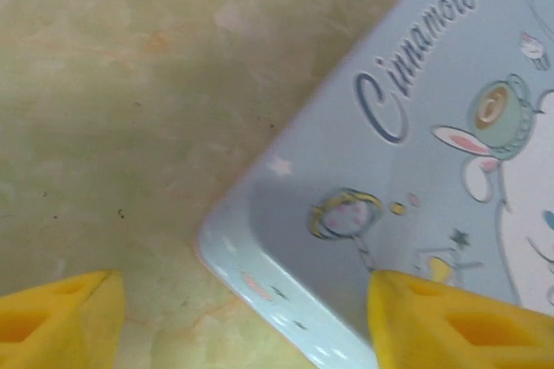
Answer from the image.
Relative to the gripper's current aim, how far over and up or down is the pastel tin at pixel column 421, row 153? That's 2.1 inches right and 0.5 inches up.
Forward distance along the gripper's pointing direction, fingertips to the pastel tin at pixel column 421, row 153? I'd say 1.3 inches.
